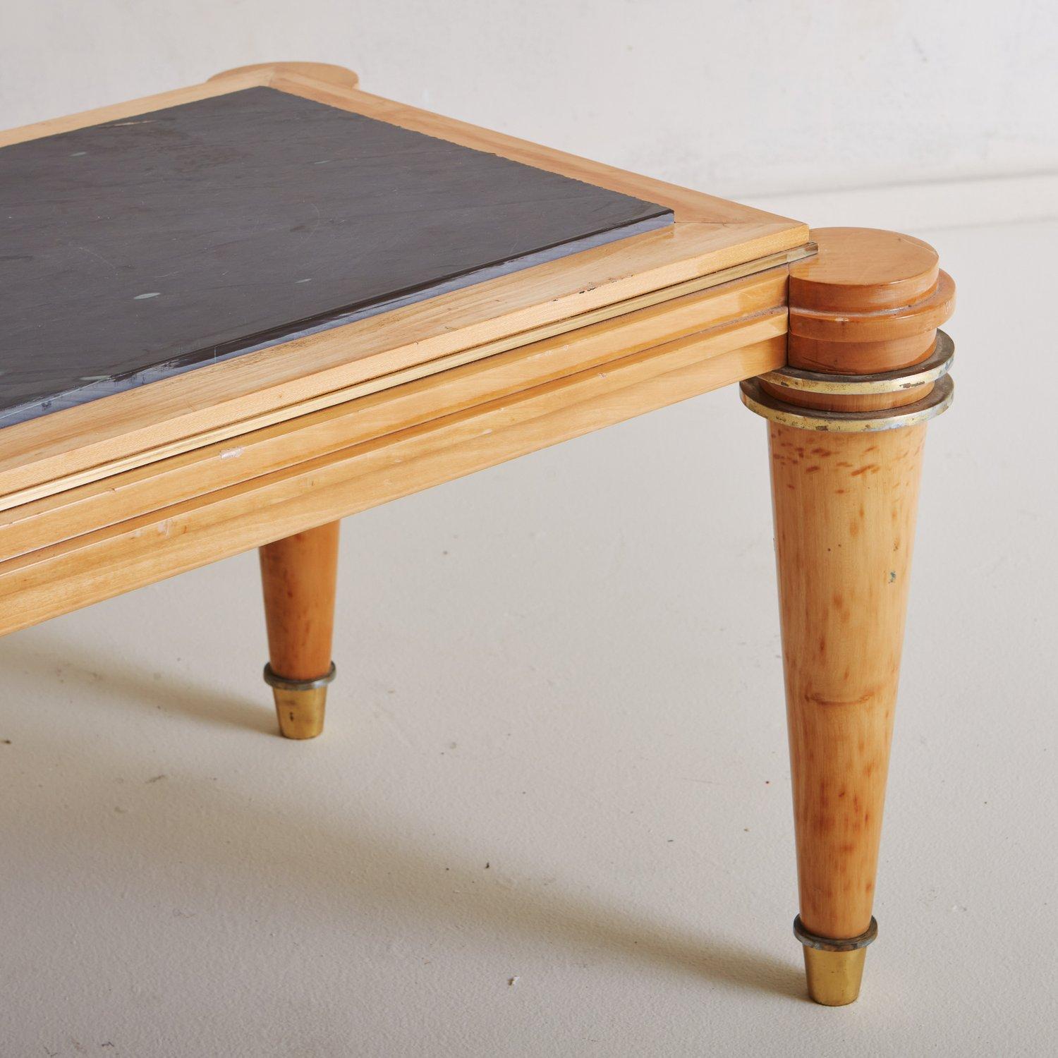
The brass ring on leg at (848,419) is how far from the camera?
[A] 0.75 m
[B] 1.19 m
[B] 1.19 m
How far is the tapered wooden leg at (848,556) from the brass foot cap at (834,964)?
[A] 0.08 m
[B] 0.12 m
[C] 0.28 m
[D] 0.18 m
[C] 0.28 m
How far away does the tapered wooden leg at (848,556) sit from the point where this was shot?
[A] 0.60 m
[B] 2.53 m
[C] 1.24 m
[C] 1.24 m
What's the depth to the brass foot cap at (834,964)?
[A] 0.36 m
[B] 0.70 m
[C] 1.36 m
[C] 1.36 m
